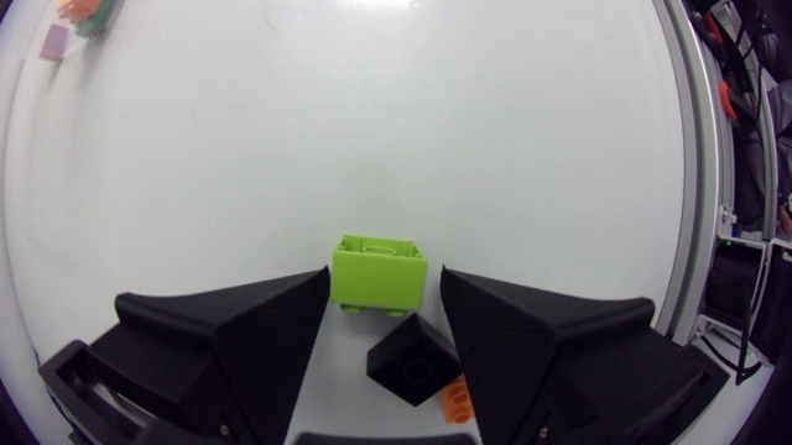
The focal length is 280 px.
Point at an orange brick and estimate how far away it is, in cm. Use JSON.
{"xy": [457, 398], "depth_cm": 11.0}
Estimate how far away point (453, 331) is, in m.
0.096
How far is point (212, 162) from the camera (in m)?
0.116
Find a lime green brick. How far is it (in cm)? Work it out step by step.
Position in the image: (379, 272)
Endpoints: (329, 270), (425, 279)
Apparent size = sqrt((425 - 329)**2 + (279 - 270)**2) = 96 px
Physical size ~ 3.3 cm
Depth = focal length * physical size / apparent size = 280 * 3.3 / 96 = 9.6 cm
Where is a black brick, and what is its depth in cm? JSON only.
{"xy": [415, 359], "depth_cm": 10.2}
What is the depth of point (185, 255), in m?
0.118
